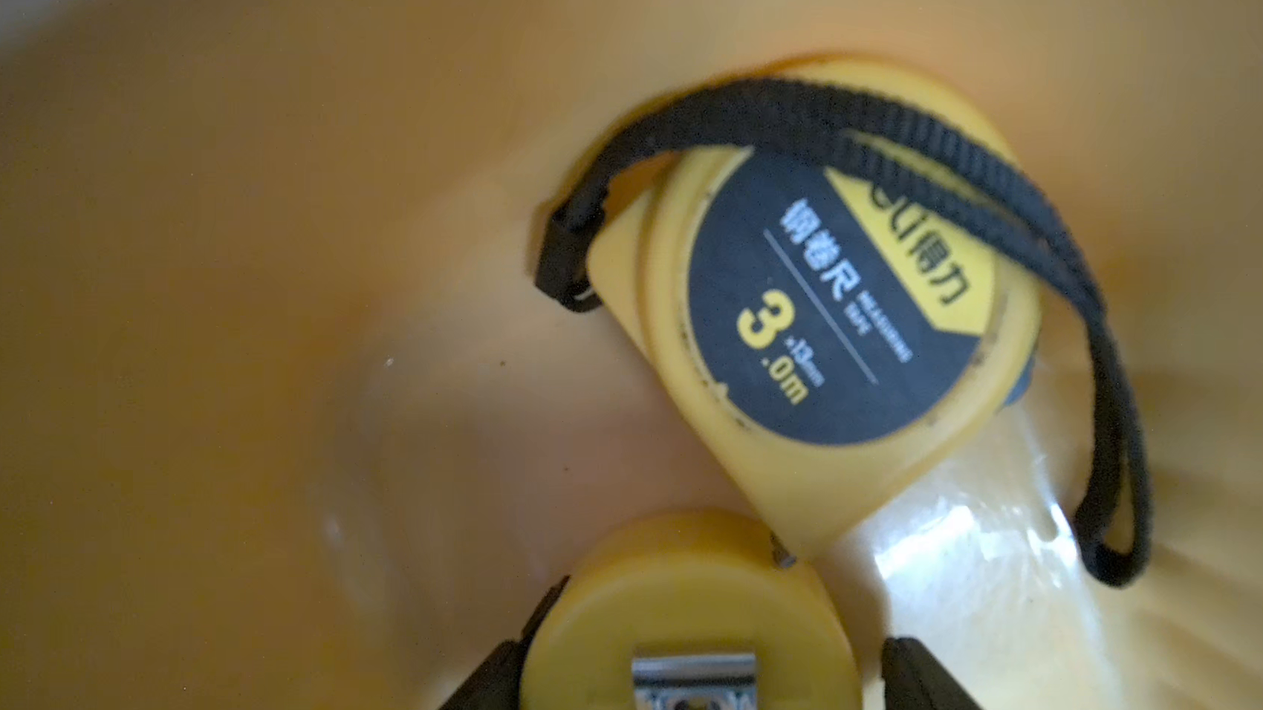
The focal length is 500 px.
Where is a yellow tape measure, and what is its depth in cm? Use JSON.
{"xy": [692, 684], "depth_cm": 7.9}
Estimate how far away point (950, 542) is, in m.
0.098
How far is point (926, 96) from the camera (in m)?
0.062
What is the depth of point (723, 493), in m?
0.098
